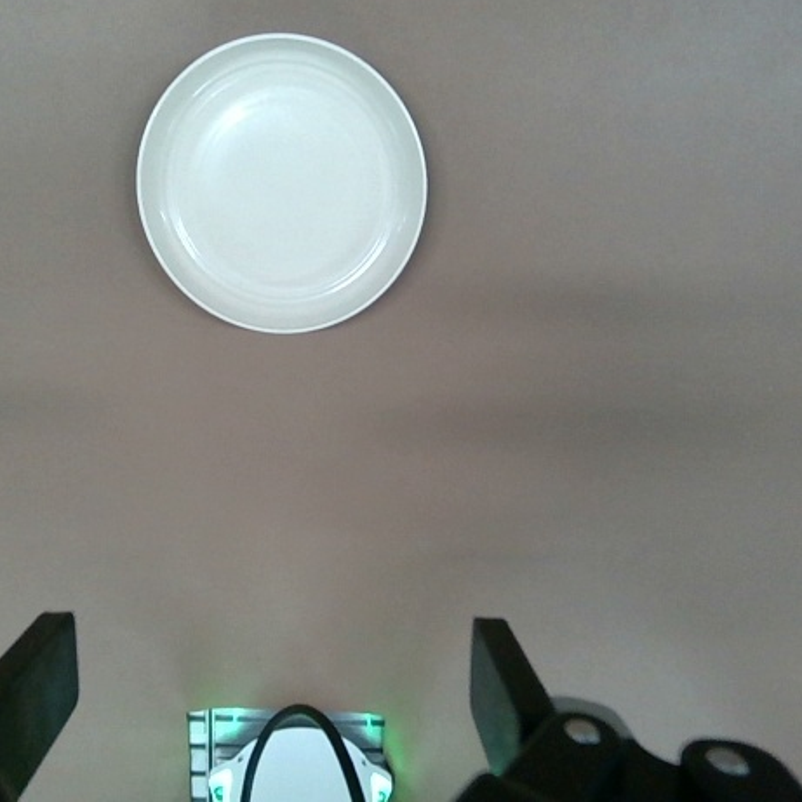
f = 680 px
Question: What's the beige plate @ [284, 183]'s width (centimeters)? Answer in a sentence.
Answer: The beige plate @ [284, 183] has a width of 19.9 centimeters.

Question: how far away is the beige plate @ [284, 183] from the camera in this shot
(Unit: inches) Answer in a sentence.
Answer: From the lens, the beige plate @ [284, 183] is about 18.7 inches away.

